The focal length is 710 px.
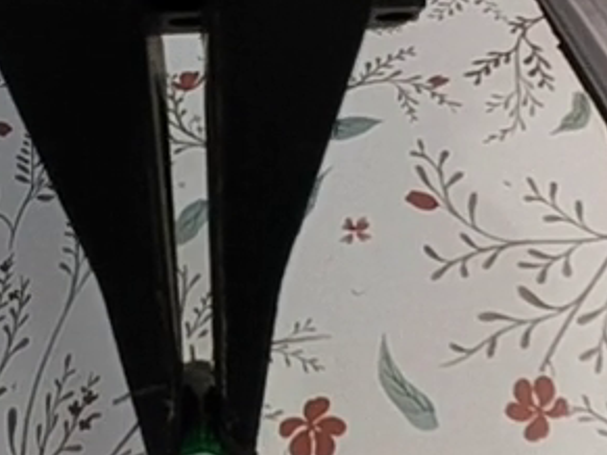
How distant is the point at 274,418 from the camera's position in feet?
0.63

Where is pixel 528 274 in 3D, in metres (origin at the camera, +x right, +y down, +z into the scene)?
(0.071, 0.015, 0.218)

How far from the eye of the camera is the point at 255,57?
0.08 meters

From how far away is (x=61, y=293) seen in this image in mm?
220

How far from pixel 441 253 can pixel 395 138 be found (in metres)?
0.05

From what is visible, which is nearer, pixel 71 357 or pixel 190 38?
pixel 71 357

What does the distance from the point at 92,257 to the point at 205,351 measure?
0.12 m

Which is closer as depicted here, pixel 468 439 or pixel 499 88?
pixel 468 439

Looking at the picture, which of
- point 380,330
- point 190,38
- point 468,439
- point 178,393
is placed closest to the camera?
point 178,393

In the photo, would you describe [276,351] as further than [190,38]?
No

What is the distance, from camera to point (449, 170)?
245mm

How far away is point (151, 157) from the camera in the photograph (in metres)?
0.09

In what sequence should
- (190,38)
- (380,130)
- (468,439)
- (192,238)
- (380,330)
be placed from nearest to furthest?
(468,439)
(380,330)
(192,238)
(380,130)
(190,38)

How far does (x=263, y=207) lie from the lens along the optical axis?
90mm

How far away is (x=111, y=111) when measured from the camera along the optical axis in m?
0.08

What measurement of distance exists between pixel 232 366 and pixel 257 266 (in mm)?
16

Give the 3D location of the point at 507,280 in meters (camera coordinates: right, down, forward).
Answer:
(0.064, 0.017, 0.217)

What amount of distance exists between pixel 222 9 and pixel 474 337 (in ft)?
0.50

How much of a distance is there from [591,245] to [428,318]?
62mm

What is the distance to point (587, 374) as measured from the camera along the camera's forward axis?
0.20 metres

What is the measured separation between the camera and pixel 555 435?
186 mm

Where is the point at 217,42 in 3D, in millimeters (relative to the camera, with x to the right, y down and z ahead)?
(-10, -22, 81)

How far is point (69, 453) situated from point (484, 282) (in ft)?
0.44
